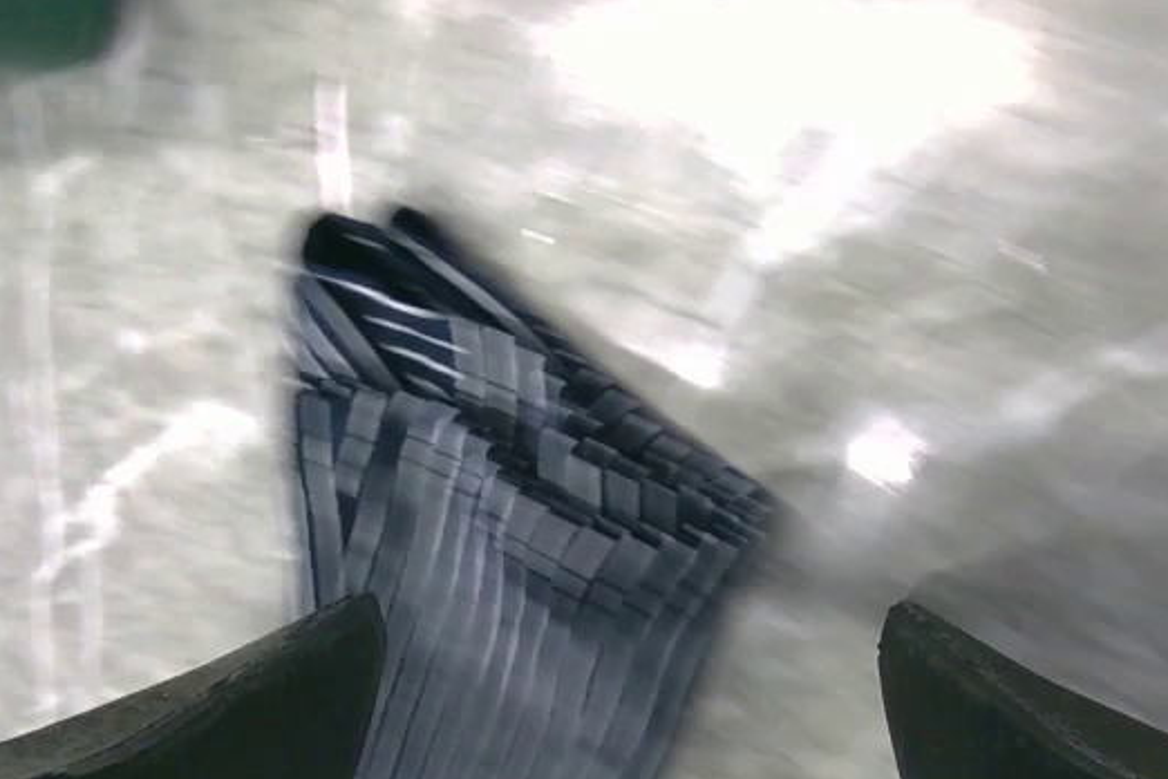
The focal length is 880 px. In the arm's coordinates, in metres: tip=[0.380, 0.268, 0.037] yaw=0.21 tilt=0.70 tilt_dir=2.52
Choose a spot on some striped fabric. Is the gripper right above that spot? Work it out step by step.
Striped fabric: at (547, 542)
Going straight down, the gripper lands at: (680, 575)
Offset right in the image ≈ -0.028 m
Offset up in the image ≈ 0.001 m
Image right, in the arm's axes = (cos(yaw), sin(yaw)) = (cos(0.21), sin(0.21)) = (0.978, 0.208)
Image up, in the arm's axes = (-sin(yaw), cos(yaw)) = (-0.208, 0.978)
Move = offset right × image right + offset up × image up = -0.028 × (0.978, 0.208) + 0.001 × (-0.208, 0.978) = (-0.028, -0.005) m
Goal = tip + move = (0.380, 0.268) + (-0.028, -0.005) = (0.352, 0.263) m
Length of the move = √((-0.028)² + (-0.005)²) = 0.028 m
Lined up (within 0.02 m)? 0.028 ≥ 0.02, so no
